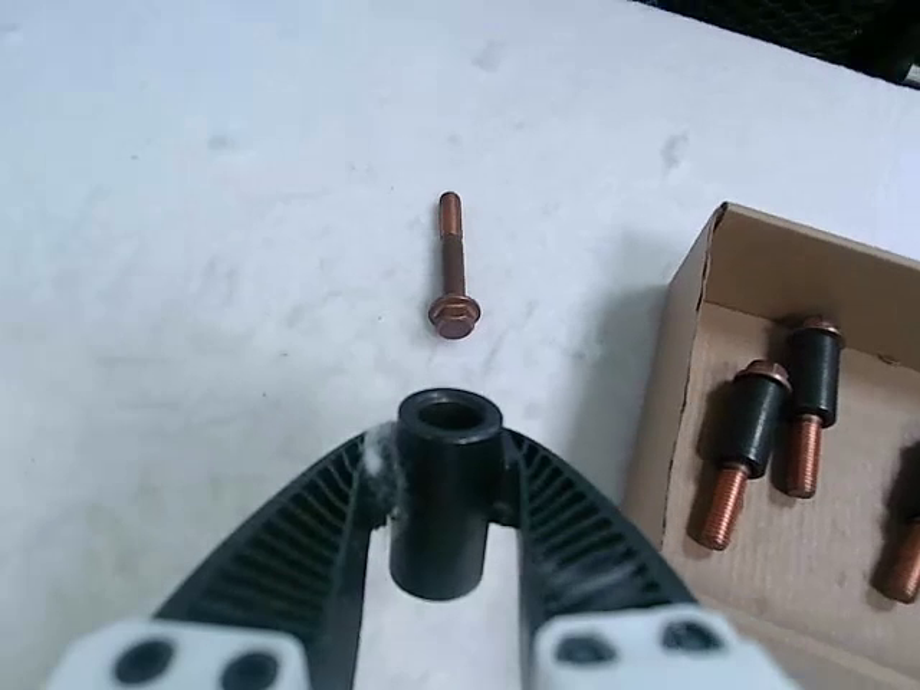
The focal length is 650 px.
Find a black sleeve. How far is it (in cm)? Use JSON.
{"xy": [447, 496], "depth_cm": 11.8}
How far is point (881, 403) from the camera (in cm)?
25.9
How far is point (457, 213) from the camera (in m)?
0.292
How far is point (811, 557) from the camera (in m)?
0.226
